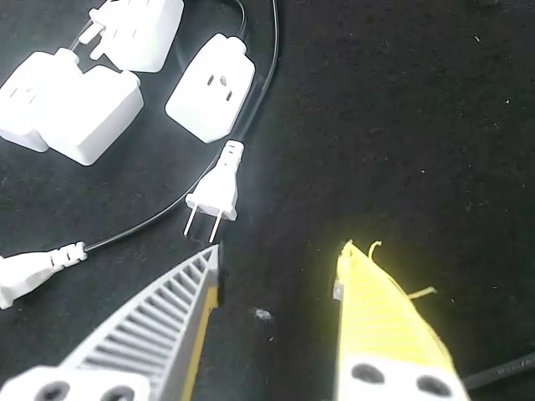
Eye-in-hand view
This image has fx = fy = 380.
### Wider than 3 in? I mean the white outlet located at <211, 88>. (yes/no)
No.

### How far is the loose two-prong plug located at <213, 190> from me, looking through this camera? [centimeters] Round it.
That's 18 cm.

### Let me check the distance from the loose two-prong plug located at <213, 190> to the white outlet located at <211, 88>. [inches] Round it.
Around 2 in, point to point.

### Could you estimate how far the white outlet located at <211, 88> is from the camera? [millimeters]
The white outlet located at <211, 88> sits about 184 mm away.

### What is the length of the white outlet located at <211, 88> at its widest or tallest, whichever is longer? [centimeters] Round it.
It's about 6 cm long.

